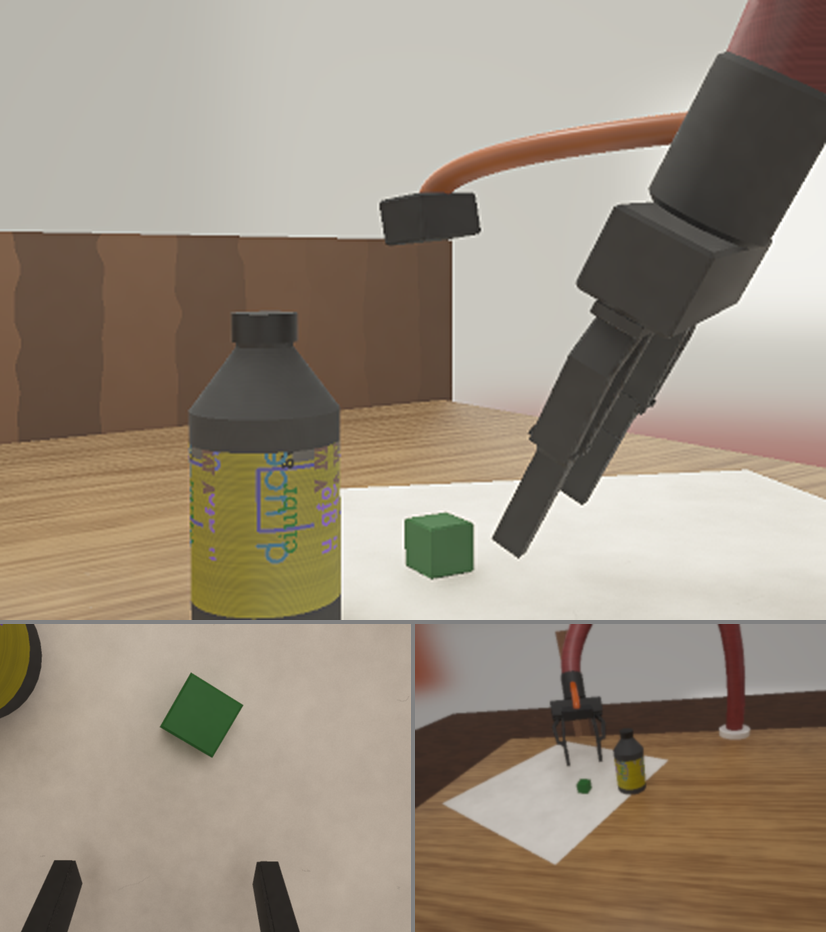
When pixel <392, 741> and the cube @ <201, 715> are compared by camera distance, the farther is pixel <392, 741>.
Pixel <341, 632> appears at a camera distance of 18 centimeters.
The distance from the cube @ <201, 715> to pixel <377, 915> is 16 centimeters.
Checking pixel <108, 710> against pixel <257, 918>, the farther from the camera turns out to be pixel <257, 918>.
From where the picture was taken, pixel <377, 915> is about 20 centimeters away.
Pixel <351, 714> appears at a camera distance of 18 centimeters.
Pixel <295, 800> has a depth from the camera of 19 centimeters.
